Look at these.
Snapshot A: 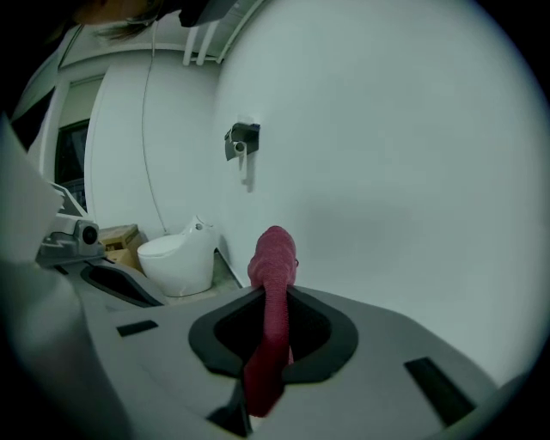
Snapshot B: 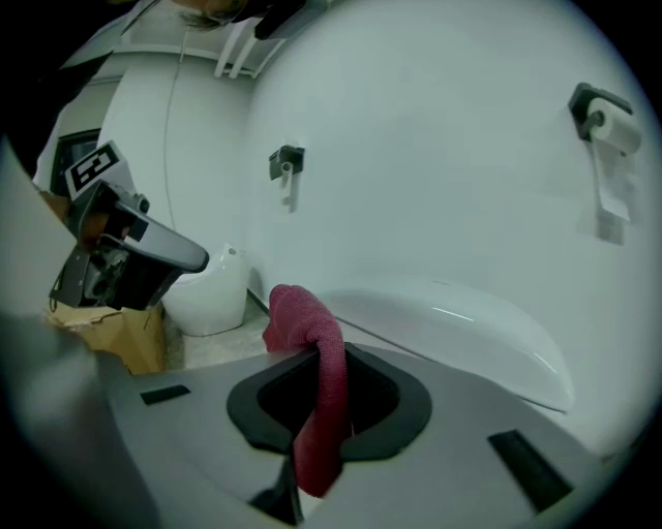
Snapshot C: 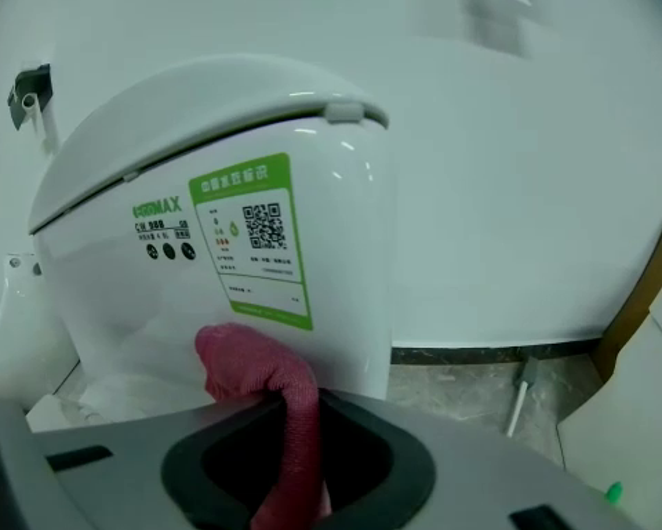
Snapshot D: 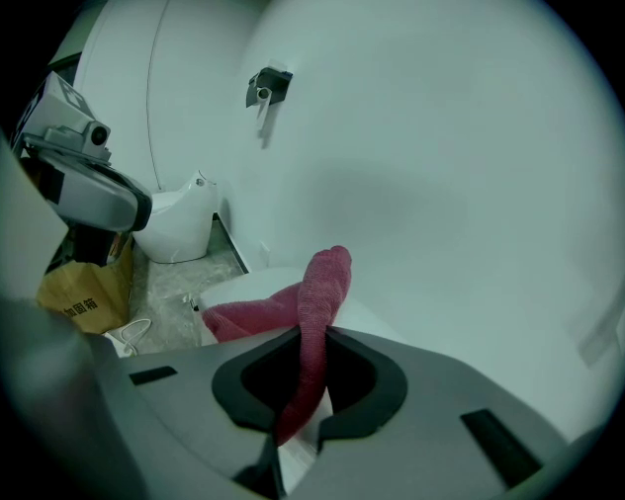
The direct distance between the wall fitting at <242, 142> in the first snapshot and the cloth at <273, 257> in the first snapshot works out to 541 mm.
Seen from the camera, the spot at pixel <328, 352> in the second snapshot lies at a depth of 89 mm.
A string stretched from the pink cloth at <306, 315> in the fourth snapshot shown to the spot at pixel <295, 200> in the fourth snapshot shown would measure 431 mm.
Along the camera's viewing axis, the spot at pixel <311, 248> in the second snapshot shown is 699 mm out.
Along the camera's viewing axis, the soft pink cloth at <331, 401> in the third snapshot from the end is 80 mm out.
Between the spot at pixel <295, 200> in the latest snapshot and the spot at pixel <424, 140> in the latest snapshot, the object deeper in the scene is the spot at pixel <295, 200> in the latest snapshot.
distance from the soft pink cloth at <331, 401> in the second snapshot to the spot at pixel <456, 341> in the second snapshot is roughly 117 mm
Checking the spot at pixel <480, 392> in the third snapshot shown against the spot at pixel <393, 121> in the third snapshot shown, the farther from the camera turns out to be the spot at pixel <480, 392> in the third snapshot shown.
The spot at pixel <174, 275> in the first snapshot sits 758 mm from the camera.
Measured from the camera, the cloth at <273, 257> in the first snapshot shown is 110 mm away.
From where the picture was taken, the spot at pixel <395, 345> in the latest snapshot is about 69 mm away.
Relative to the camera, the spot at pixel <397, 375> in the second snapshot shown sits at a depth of 60 mm.
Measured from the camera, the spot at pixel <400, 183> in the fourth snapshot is 239 mm away.
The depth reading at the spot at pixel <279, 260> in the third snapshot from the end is 928 mm.
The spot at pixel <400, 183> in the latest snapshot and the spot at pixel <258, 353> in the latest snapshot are 310 mm apart.
